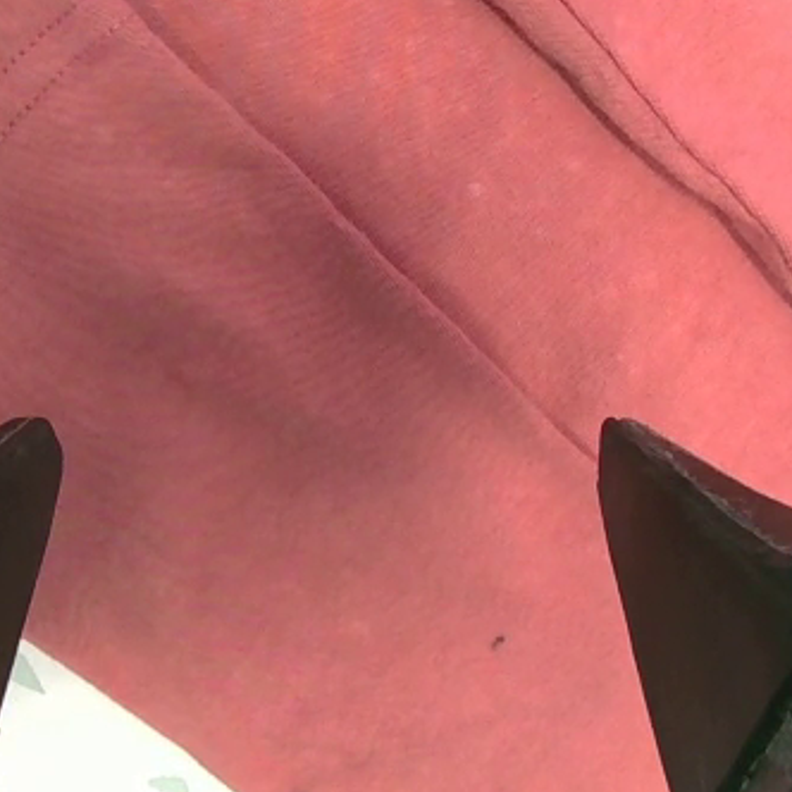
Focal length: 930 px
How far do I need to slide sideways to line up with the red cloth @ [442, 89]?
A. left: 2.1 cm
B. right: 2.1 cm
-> B
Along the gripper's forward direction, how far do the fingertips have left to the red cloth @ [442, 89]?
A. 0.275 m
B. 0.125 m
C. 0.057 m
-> C
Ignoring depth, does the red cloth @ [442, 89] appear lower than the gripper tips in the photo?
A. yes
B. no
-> B
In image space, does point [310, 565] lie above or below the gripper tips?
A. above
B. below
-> B
